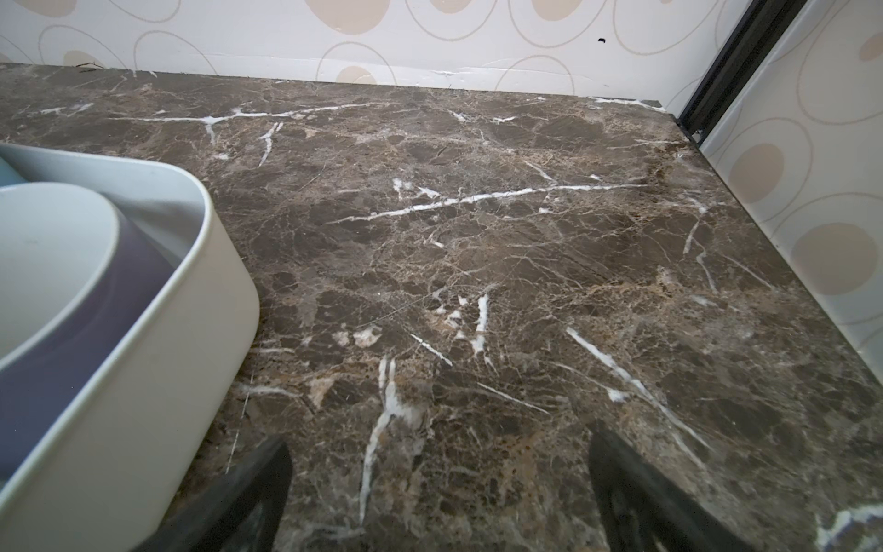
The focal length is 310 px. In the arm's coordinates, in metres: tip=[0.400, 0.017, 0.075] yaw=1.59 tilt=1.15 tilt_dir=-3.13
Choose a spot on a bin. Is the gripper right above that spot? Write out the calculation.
Bin: pixel (182, 324)
Going straight down, the gripper lands at: (434, 481)
Error right in the image ≈ -0.095 m
Error up in the image ≈ 0.040 m
Image right, in the arm's axes = (cos(yaw), sin(yaw)) = (cos(1.59), sin(1.59)) = (-0.019, 1.000)
Image up, in the arm's axes = (-sin(yaw), cos(yaw)) = (-1.000, -0.019)
Move = error right × image right + error up × image up = -0.095 × (-0.019, 1.000) + 0.040 × (-1.000, -0.019) = (-0.038, -0.096) m
New position = tip + move = (0.400, 0.017) + (-0.038, -0.096) = (0.362, -0.079) m
Distance to move = √((-0.038)² + (-0.096)²) = 0.103 m
Lined up (within 0.02 m)? 0.103 ≥ 0.02, so no
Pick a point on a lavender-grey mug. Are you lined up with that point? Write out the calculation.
Lavender-grey mug: pixel (120, 296)
Going straight down, the gripper lands at: (434, 481)
Error right in the image ≈ -0.105 m
Error up in the image ≈ 0.040 m
Image right, in the arm's axes = (cos(yaw), sin(yaw)) = (cos(1.59), sin(1.59)) = (-0.019, 1.000)
Image up, in the arm's axes = (-sin(yaw), cos(yaw)) = (-1.000, -0.019)
Move = error right × image right + error up × image up = -0.105 × (-0.019, 1.000) + 0.040 × (-1.000, -0.019) = (-0.038, -0.106) m
New position = tip + move = (0.400, 0.017) + (-0.038, -0.106) = (0.362, -0.089) m
Distance to move = √((-0.038)² + (-0.106)²) = 0.113 m
Lined up (within 0.02 m)? 0.113 ≥ 0.02, so no
